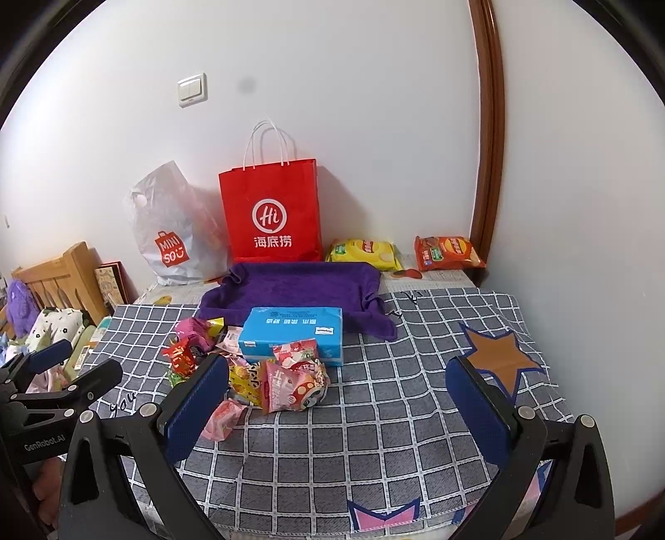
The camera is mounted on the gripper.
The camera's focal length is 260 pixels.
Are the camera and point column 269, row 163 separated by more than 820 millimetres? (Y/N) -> N.
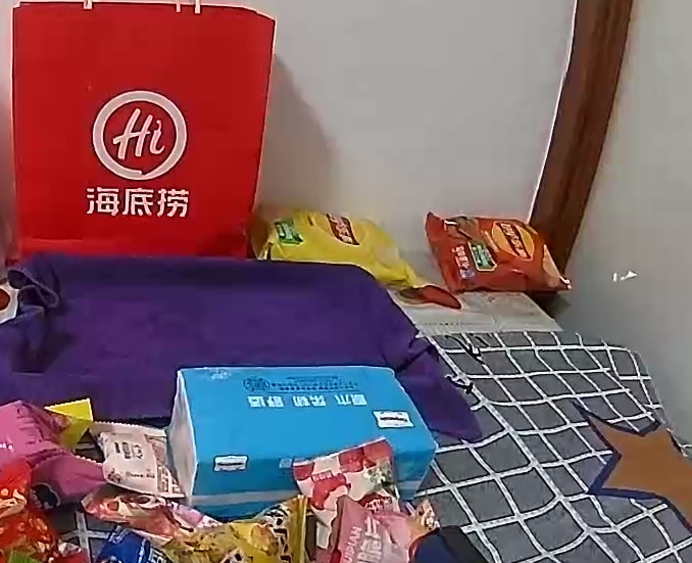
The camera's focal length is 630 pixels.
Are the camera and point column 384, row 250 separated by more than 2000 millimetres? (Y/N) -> N.
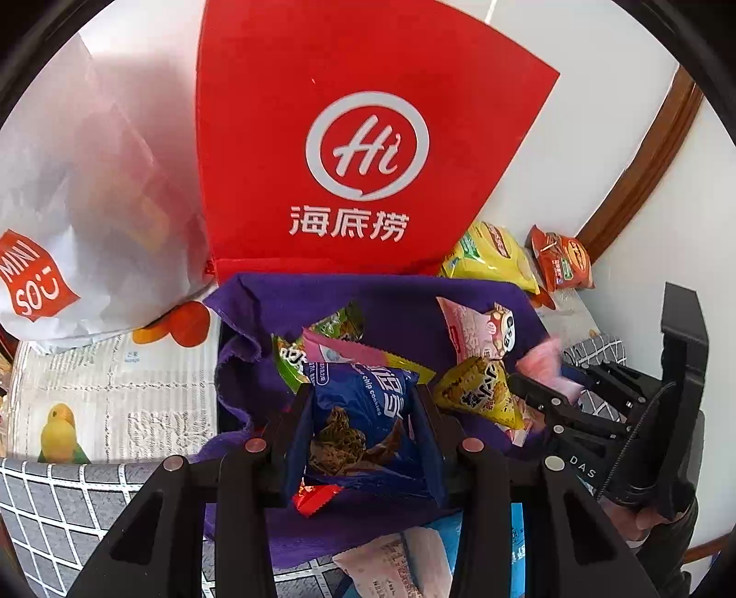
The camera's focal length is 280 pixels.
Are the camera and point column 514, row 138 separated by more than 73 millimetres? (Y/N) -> Y.
